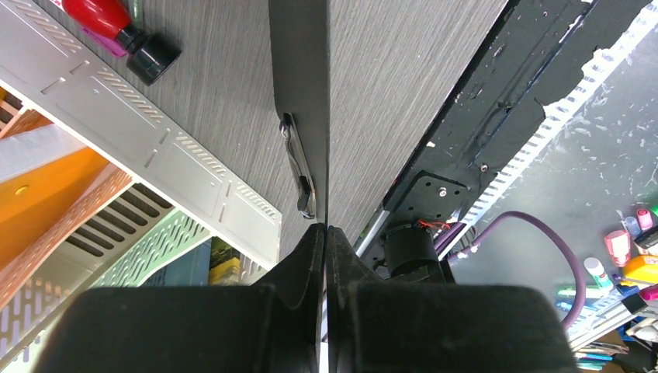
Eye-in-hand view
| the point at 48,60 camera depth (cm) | 24.5 |
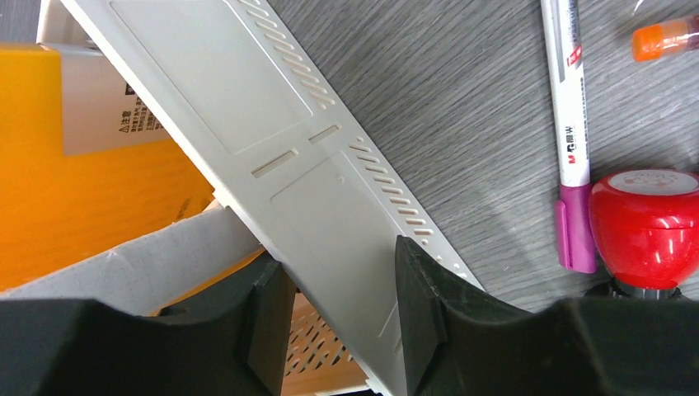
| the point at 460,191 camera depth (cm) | 17.1 |
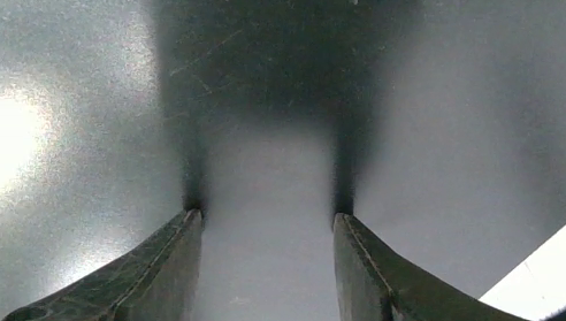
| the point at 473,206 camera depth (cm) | 14.7 |
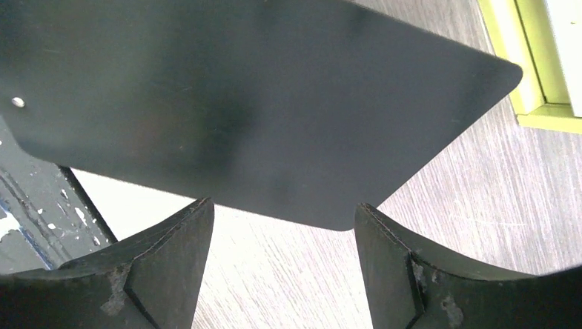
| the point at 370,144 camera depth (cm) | 20.7 |
